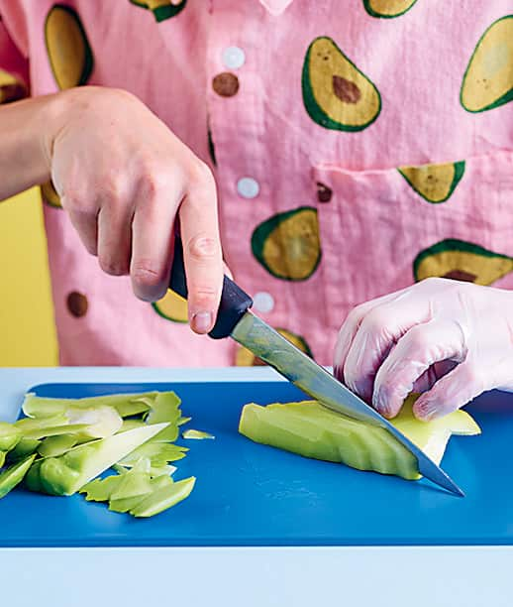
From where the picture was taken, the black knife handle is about 82 cm away.
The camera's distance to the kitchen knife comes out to 83 cm.
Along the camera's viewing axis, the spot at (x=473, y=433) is 85 cm out.
